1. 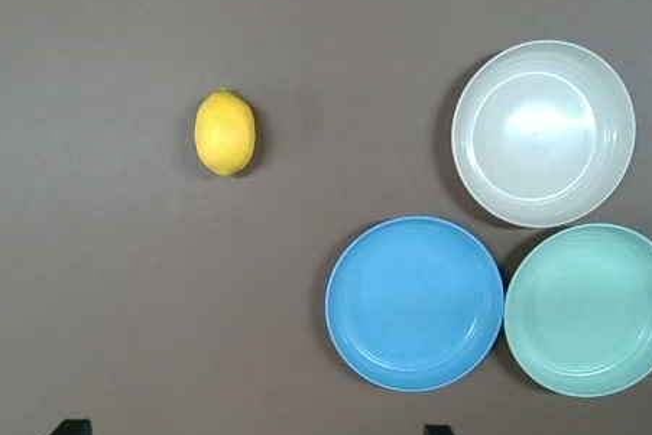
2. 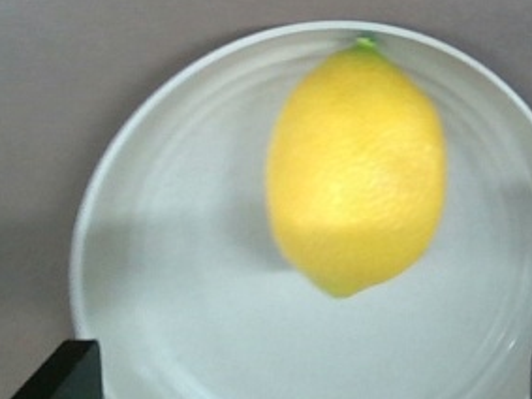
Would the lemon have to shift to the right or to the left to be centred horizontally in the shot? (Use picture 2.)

left

